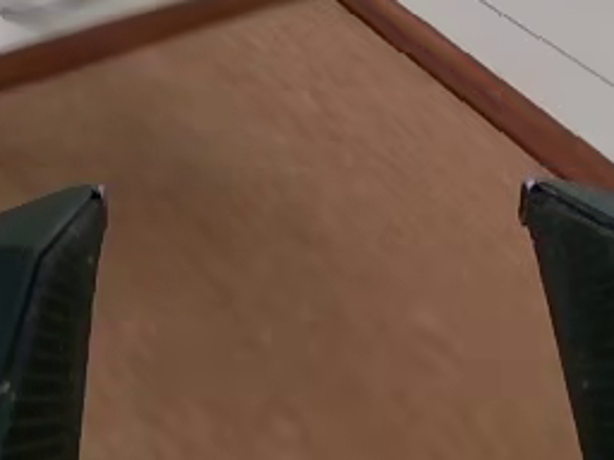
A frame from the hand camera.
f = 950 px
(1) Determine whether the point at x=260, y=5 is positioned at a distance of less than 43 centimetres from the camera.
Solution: Yep
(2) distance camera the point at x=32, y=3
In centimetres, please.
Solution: About 34.1 centimetres from the camera.
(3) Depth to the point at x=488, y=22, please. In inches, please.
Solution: Roughly 14.2 inches.
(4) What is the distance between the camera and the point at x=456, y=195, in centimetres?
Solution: I'd say 27.7 centimetres.
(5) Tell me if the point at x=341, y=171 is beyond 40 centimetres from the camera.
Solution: Nope
